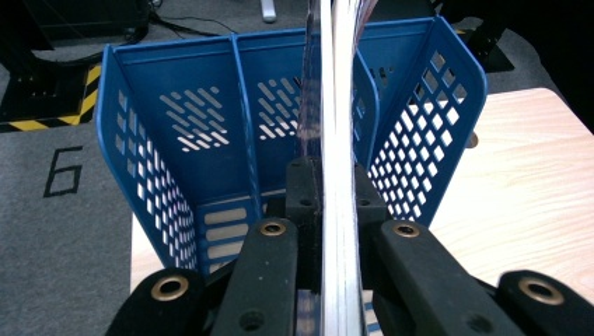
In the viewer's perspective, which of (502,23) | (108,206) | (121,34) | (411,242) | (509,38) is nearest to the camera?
(411,242)

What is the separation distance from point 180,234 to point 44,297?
3.173 feet

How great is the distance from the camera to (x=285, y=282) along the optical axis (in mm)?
57

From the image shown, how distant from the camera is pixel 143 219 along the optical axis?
0.213m

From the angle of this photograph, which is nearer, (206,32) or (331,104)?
(331,104)

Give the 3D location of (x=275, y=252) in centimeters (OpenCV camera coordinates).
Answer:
(-0.5, 1.8, 6.5)

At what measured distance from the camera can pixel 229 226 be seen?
425 millimetres

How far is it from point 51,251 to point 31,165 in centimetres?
37.8

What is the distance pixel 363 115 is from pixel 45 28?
1.781m

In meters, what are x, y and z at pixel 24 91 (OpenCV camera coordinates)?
(-1.152, -0.324, 1.277)

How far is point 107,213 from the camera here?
3.551ft

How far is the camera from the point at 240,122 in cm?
30.6

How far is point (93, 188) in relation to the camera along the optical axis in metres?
1.126

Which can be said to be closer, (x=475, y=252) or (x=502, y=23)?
(x=475, y=252)

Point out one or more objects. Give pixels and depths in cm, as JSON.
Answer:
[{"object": "magazine", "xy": [336, 105], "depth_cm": 8.0}]

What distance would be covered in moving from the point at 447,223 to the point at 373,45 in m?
0.310

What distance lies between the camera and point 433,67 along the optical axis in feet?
0.853

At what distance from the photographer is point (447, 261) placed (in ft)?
0.206
